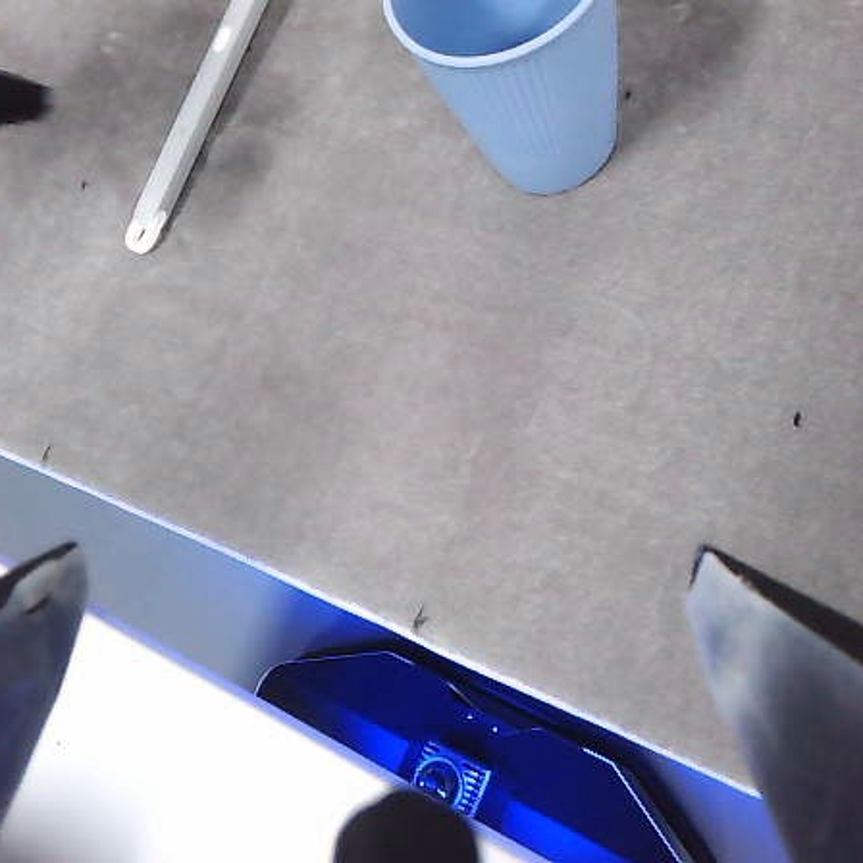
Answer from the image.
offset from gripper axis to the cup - right 0.049 meters, up 0.088 meters
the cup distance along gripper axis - 0.287 meters
